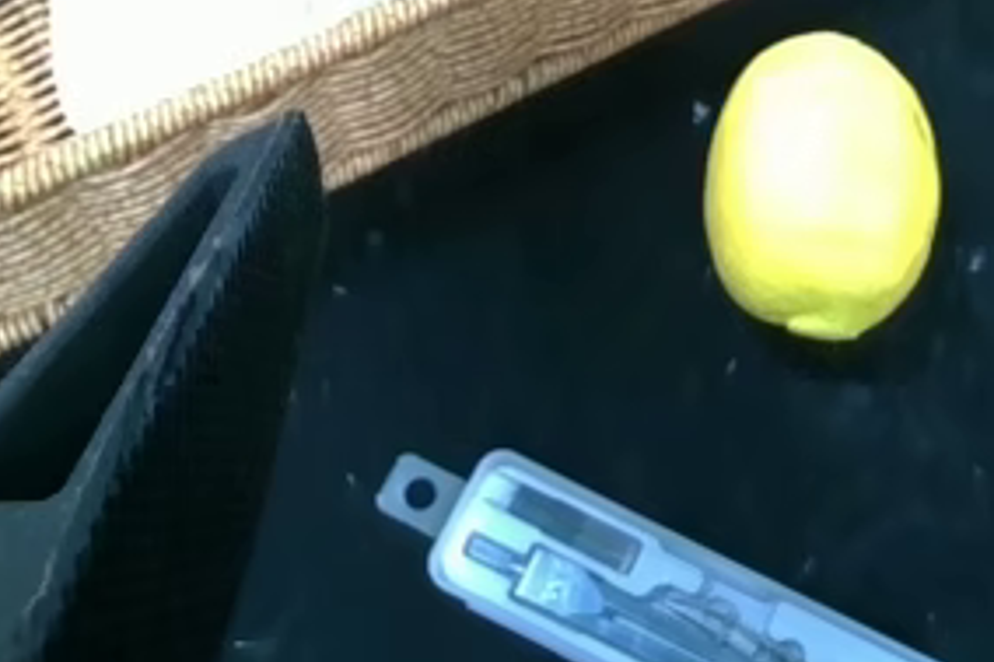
**Pushing the lemon from its right side in the image, would it travel toward the edge or the middle of the photo?**
The middle.

**If a spotlight crossed the photo starting at the right edge, would it light the lemon before or after lighting the centre?**
Before.

